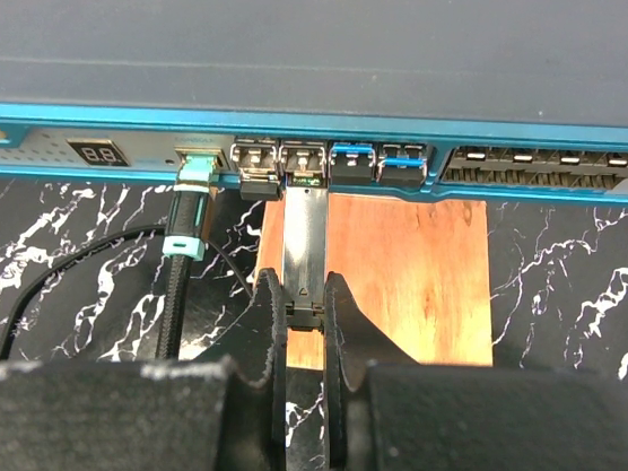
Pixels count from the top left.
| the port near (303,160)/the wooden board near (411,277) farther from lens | wooden board |
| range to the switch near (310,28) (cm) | 13.4 |
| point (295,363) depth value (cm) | 39.6 |
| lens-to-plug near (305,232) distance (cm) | 13.5 |
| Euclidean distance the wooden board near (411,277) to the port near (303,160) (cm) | 31.2 |
